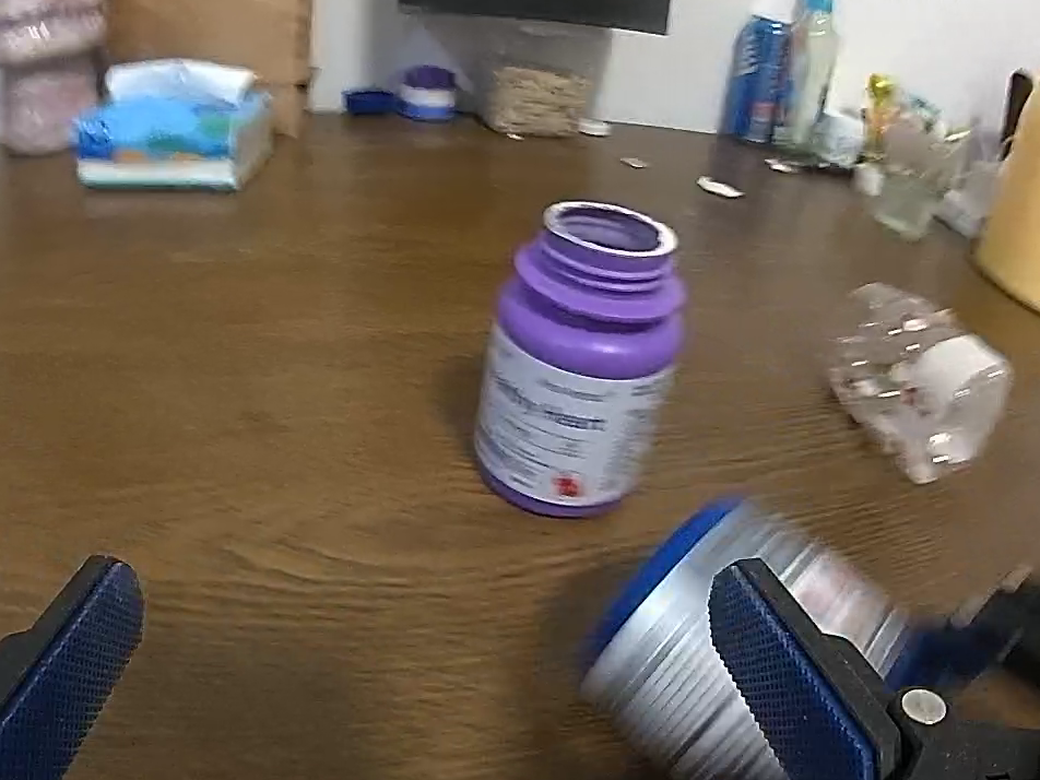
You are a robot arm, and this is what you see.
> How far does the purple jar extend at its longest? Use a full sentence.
Measured end to end, the purple jar is approximately 0.111 m.
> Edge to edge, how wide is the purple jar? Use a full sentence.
Edge to edge, the purple jar spans 0.062 m.
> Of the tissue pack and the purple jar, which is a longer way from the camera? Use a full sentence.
Comparing the tissue pack with the purple jar, the object at greater depth is the tissue pack.
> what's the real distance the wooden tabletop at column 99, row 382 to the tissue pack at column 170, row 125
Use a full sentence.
The actual distance between the wooden tabletop and the tissue pack is close to 0.250 m.
